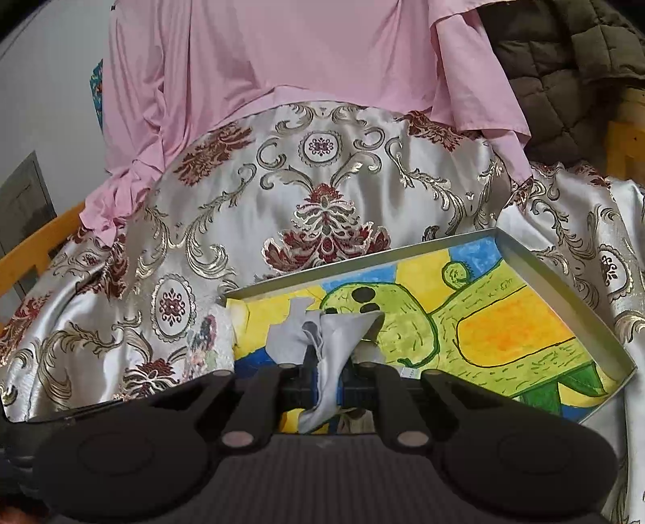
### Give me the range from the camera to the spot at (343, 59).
62.3 centimeters.

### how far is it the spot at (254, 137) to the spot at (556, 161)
54.2 centimeters.

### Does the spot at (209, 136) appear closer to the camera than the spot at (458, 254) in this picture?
No.

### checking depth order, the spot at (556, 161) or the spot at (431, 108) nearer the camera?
The spot at (556, 161).

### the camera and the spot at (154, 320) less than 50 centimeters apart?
Yes.

